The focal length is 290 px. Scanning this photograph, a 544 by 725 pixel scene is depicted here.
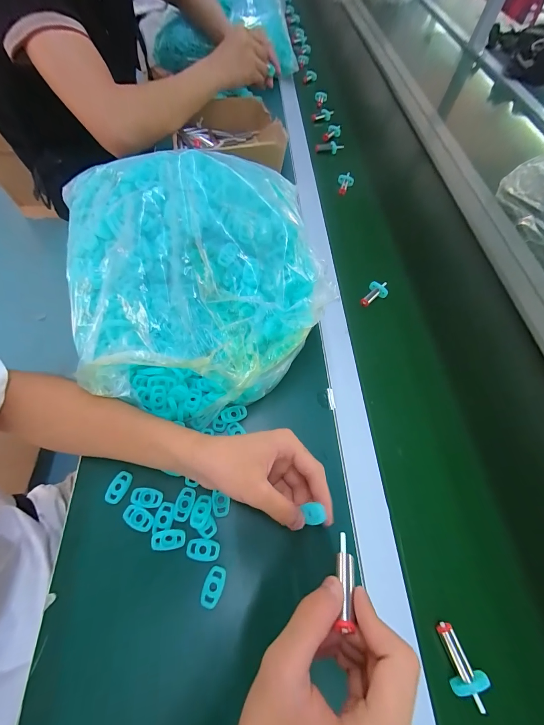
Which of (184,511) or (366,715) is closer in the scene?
(366,715)

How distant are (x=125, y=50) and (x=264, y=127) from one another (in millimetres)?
351

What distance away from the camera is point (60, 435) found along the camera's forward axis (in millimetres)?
302

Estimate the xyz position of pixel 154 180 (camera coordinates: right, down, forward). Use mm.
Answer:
(-144, -224, 356)

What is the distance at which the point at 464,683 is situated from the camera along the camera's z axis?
0.256 meters

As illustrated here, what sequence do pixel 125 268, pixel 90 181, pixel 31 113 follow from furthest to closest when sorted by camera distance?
pixel 31 113 > pixel 90 181 > pixel 125 268

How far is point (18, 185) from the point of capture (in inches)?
51.90

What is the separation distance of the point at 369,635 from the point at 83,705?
311 millimetres

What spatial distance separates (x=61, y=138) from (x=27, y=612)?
738 millimetres

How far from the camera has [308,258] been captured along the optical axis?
329 millimetres

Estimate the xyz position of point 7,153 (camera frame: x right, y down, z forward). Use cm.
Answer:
(-110.6, -87.2, 121.0)

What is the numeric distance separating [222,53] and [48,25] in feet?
0.888

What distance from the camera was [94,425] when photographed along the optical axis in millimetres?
296

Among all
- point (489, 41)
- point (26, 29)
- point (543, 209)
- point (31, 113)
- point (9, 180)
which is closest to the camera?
point (26, 29)

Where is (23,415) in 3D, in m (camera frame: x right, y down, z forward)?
(-0.254, 0.054, 0.296)

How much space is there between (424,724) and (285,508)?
37.6 centimetres

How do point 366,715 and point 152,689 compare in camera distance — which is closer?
point 366,715

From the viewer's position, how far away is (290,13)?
4.016 feet

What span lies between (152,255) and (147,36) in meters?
1.469

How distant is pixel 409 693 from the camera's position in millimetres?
145

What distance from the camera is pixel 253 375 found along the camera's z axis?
0.316 metres

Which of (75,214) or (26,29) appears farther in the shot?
(26,29)

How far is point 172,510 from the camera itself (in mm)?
306
